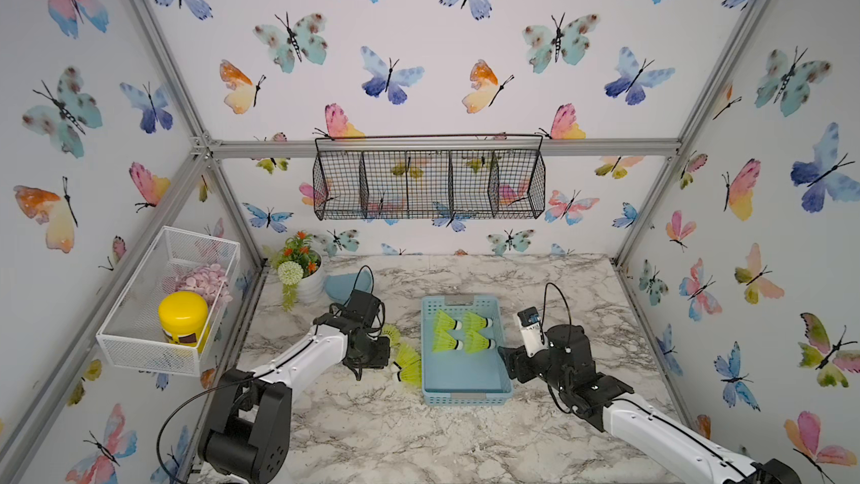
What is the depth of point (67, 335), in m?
0.583
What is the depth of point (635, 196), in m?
1.079
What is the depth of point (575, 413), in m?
0.626
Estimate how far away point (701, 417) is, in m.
0.924
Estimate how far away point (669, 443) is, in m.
0.498
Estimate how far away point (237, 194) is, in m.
1.081
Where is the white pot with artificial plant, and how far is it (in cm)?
(299, 265), 102.5 cm
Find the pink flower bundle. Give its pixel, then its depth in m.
(210, 280), 0.704 m
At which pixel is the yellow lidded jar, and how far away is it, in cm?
(183, 315), 64.2 cm
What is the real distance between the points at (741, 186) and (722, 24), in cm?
32.4
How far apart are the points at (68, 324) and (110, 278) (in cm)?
10.1
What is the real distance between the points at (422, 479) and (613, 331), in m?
0.661
